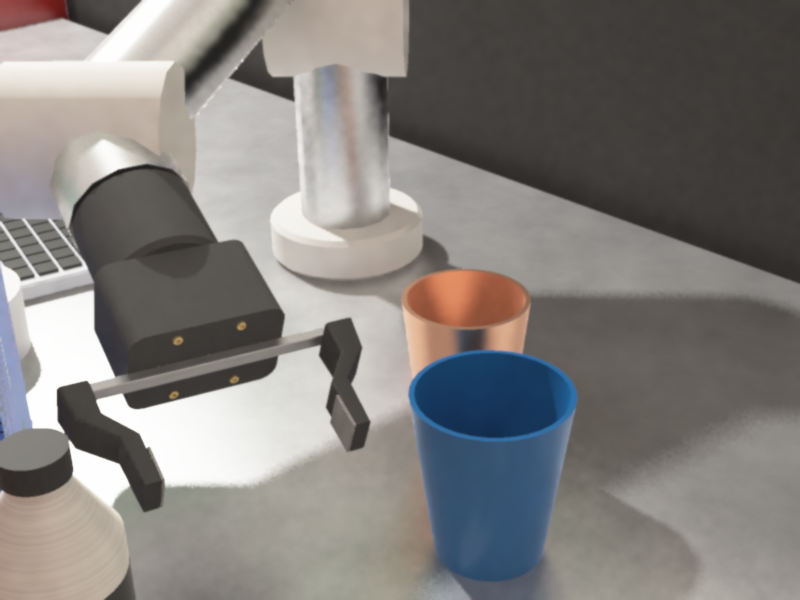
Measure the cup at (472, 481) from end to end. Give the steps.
True size ≈ 12.1 cm
Endpoints: (453, 571), (502, 351)
Size in pixels = √((502 - 453)² + (571 - 351)²) = 225 px
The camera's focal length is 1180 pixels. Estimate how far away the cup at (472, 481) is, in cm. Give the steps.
Depth = focal length · true size / size in pixels = 1180 · 12.1 / 225 = 63.5 cm
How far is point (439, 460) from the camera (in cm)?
59.5
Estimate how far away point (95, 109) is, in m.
0.675
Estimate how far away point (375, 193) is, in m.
0.943
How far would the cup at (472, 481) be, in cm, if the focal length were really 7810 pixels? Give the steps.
Depth = focal length · true size / size in pixels = 7810 · 12.1 / 225 = 420.0 cm
